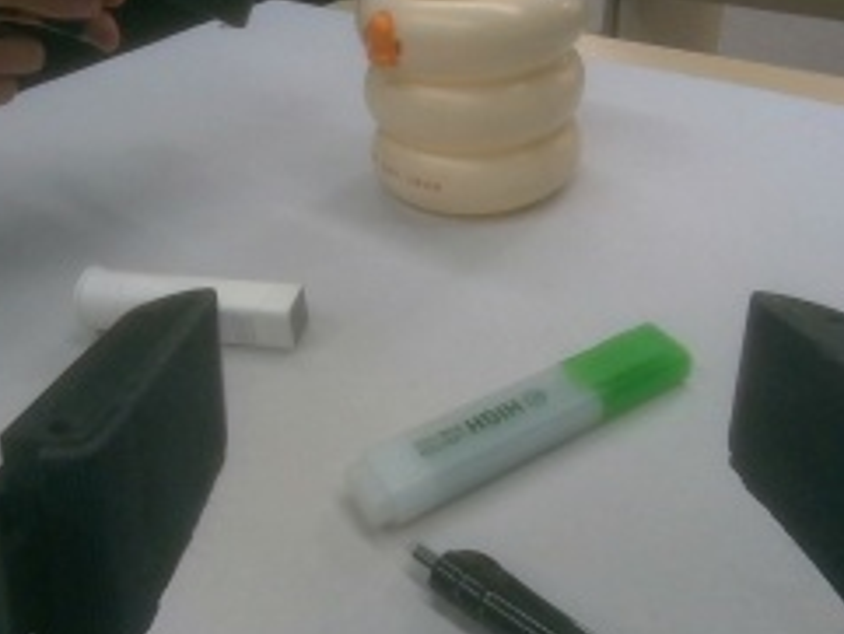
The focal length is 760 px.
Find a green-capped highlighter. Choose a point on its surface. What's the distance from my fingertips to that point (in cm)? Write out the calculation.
Where the fingertips would meet: at (469, 328), depth ~ 11.2 cm
Green-capped highlighter: at (516, 422), depth ~ 23.4 cm
Ahead = object depth - fingertip depth = 23.4 - 11.2 = 12.2 cm
Right of the fingertips ~ 2.4 cm
Down from the fingertips ~ 3.6 cm
Total distance = sqrt(ahead**2 + right**2 + down**2) = sqrt(12.2**2 + 2.4**2 + 3.6**2) = 12.9 cm
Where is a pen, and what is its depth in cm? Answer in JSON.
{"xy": [523, 628], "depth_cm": 18.6}
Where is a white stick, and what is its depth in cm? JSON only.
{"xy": [260, 313], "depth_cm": 28.6}
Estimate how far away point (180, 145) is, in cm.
45.1
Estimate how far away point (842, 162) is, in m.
0.38
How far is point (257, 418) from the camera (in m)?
0.26
